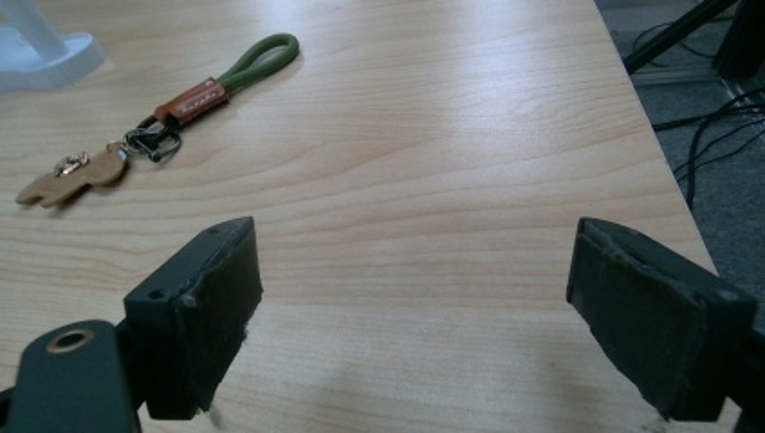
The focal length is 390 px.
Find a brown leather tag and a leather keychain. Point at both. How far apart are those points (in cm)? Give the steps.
Brown leather tag: pixel (206, 94), depth ~ 22.3 cm
Leather keychain: pixel (152, 139), depth ~ 21.1 cm
Gap across the image ~ 3.7 cm
Depth gap = 22.3 - 21.1 = 1.2 cm
Straight-line distance = sqrt(gap across the image**2 + depth gap**2) = sqrt(3.7**2 + 1.2**2) = 3.9 cm
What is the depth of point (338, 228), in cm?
15.6
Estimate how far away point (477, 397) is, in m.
0.108
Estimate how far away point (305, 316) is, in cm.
13.4
